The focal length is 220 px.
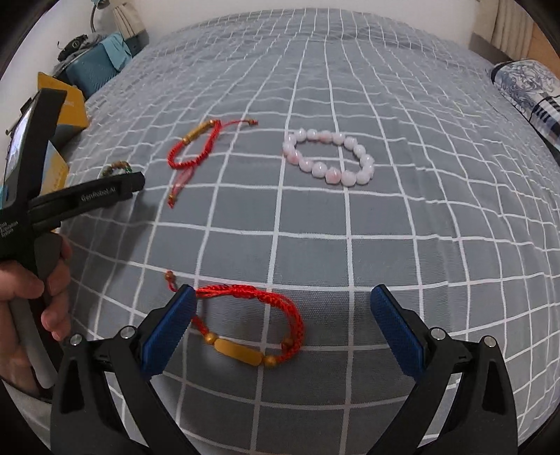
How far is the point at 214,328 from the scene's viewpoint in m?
0.117

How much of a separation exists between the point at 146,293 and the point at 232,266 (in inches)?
2.85

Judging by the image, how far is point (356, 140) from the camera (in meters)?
0.180

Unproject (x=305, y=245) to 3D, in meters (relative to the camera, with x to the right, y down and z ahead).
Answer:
(0.013, 0.011, 0.140)

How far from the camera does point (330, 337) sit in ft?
0.363

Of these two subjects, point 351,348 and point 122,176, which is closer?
point 351,348

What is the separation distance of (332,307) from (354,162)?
0.121m

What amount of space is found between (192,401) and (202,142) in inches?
8.68

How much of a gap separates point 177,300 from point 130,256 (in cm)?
9.7

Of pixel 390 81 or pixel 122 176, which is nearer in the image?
pixel 122 176

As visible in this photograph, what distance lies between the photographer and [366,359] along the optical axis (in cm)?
10.1

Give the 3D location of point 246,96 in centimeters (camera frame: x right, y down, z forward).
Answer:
(-5.2, -17.5, 24.4)

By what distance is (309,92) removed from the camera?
9.48 inches

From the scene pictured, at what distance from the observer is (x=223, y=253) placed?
140 mm

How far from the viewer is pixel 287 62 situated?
0.338 m

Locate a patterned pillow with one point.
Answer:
(525, 88)

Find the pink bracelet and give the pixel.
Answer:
(331,158)

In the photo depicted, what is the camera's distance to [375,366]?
9.8cm

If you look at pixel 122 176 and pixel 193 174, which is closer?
pixel 122 176

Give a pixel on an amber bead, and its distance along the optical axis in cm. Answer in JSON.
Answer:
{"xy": [238, 351], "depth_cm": 10.4}
